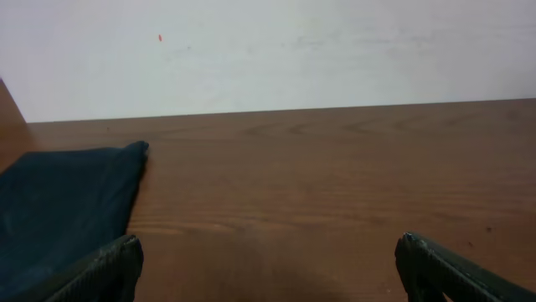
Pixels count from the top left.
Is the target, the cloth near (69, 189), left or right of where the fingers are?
left
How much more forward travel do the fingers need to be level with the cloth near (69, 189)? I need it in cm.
24.1
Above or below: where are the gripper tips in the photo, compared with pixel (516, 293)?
above
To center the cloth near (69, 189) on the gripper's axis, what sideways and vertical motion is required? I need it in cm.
left: 27.8 and down: 13.9
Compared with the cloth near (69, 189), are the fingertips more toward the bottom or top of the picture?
bottom
